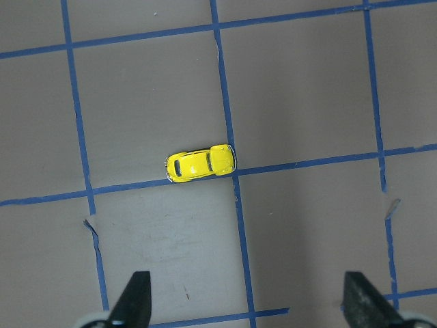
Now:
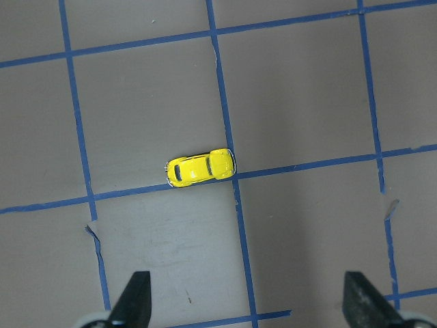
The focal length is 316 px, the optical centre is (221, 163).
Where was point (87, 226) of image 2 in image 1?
[85, 220]
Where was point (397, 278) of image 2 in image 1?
[396, 278]
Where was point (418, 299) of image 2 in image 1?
[417, 299]
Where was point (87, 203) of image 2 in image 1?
[85, 197]
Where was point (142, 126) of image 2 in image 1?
[142, 120]
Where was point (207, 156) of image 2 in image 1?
[208, 152]
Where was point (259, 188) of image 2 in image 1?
[259, 185]
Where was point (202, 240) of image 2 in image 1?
[201, 237]
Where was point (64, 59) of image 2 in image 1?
[64, 51]
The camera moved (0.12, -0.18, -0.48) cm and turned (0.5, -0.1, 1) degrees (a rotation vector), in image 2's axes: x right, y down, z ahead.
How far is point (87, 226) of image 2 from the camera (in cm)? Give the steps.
Match in image 1: (85, 220)
Lens distortion: small
Without the rotation = (85, 220) rotated by (-0.5, 0.1, -1) degrees = (86, 225)
Parallax in x = 86 - 87 = -1 px, too small to triangulate
Depth by eye ≈ 52.6 cm
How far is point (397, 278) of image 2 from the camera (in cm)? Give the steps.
Match in image 1: (396, 278)
Lens distortion: small
Without the rotation = (396, 278) rotated by (-0.5, 0.1, -1) degrees = (399, 278)
Parallax in x = 399 - 397 = 2 px, too small to triangulate
Depth by eye ≈ 52.6 cm
